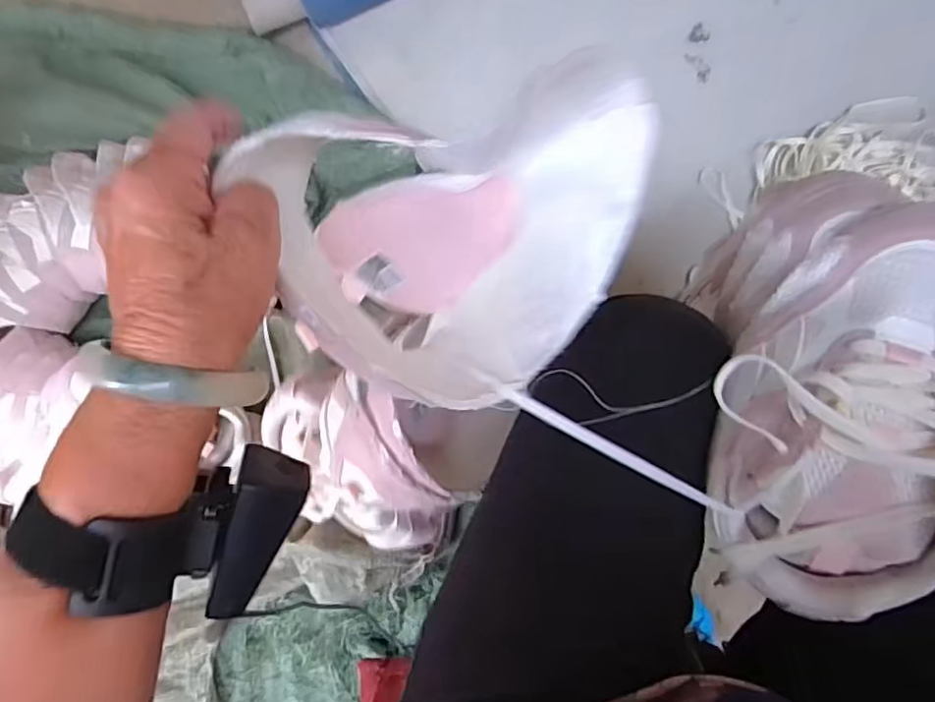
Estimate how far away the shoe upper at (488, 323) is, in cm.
30.5
